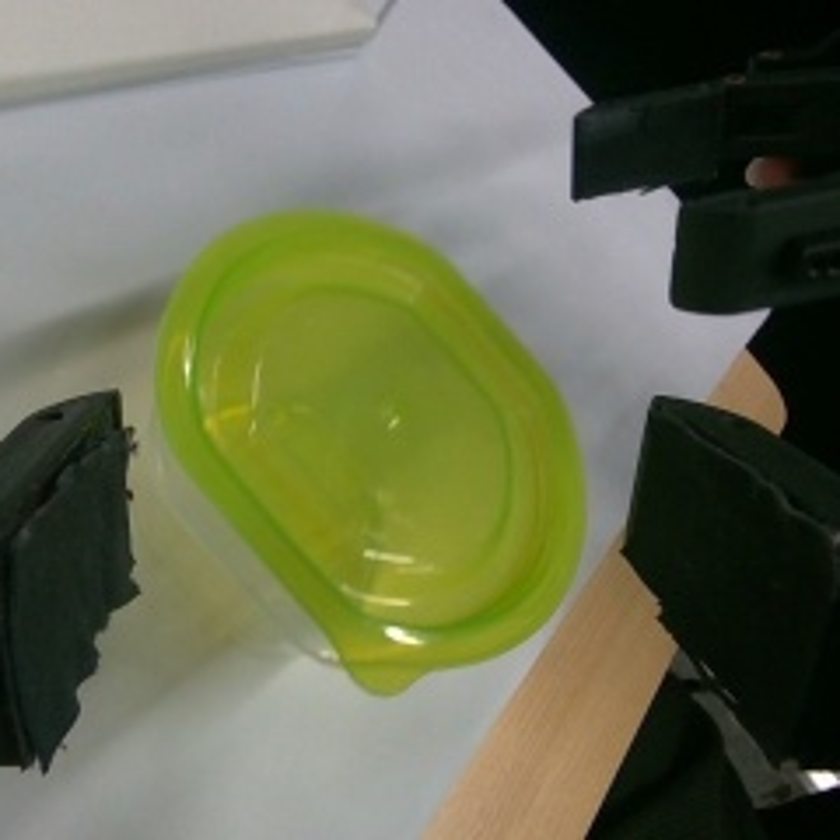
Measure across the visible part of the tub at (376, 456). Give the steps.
Real size: about 10.1 cm
Edge pixels: (196, 256), (532, 632)
Size in pixels = sqrt((532 - 196)^2 + (632 - 256)^2) = 504 px
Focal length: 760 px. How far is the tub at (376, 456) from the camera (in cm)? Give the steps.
Distance = focal length * real size / size in pixels = 760 * 10.1 / 504 = 15.2 cm
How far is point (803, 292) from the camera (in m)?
0.156
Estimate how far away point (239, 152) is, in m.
0.272
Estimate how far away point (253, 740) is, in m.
0.177
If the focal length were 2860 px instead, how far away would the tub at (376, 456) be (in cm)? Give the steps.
Distance = focal length * real size / size in pixels = 2860 * 10.1 / 504 = 57.3 cm
